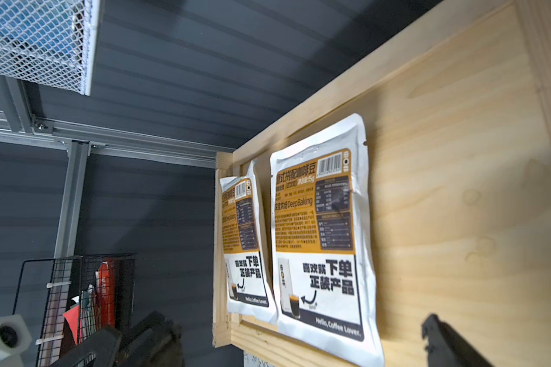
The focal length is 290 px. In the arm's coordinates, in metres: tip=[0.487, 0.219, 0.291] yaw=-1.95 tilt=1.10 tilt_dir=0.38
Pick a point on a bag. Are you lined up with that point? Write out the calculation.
Bag: at (324, 292)
Spot straight below the gripper: (427, 311)
Offset right in the picture ≈ -0.058 m
Offset up in the picture ≈ 0.003 m
Picture right, in the arm's axes = (cos(yaw), sin(yaw)) = (cos(-1.95), sin(-1.95)) = (-0.370, -0.929)
Picture up, in the arm's axes = (-sin(yaw), cos(yaw)) = (0.929, -0.370)
Move = offset right × picture right + offset up × picture up = -0.058 × (-0.370, -0.929) + 0.003 × (0.929, -0.370) = (0.024, 0.053) m
Goal = tip + move = (0.487, 0.219) + (0.024, 0.053) = (0.511, 0.272) m
Distance to move = √(0.024² + 0.053²) = 0.058 m
Lined up (within 0.02 m)? 0.058 ≥ 0.02, so no
